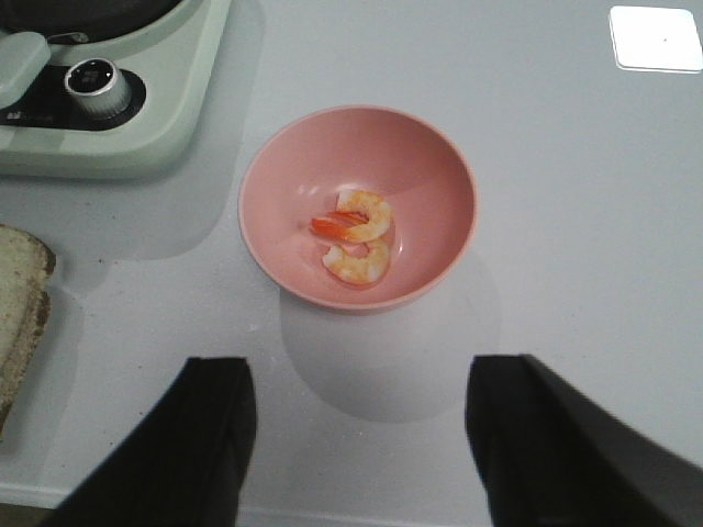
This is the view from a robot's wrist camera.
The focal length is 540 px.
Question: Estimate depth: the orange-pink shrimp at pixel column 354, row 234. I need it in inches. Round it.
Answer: 13 inches

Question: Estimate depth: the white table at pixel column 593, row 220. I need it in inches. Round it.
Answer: 14 inches

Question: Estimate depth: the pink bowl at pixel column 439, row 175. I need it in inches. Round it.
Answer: 13 inches

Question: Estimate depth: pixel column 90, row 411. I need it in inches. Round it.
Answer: 12 inches

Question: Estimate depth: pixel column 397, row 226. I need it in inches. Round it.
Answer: 14 inches

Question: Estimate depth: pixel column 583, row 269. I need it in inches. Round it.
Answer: 14 inches

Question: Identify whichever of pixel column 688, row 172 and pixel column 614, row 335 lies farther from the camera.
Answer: pixel column 688, row 172

